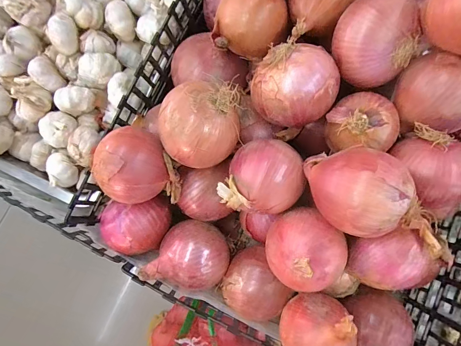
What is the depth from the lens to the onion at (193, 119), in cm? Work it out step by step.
Edges: (198, 80), (198, 168)
Real span parallel to the image plane ≈ 9.8 cm
Span in pixels = 168 - 80 = 88 px
Focal length ≈ 300 px
Distance from the camera = focal length * real span / span in pixels = 300 * 9.8 / 88 = 33.4 cm
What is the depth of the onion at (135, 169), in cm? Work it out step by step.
Edges: (90, 171), (177, 171)
Real span parallel to the image plane ≈ 10.1 cm
Span in pixels = 177 - 90 = 87 px
Distance from the camera = focal length * real span / span in pixels = 300 * 10.1 / 87 = 34.8 cm
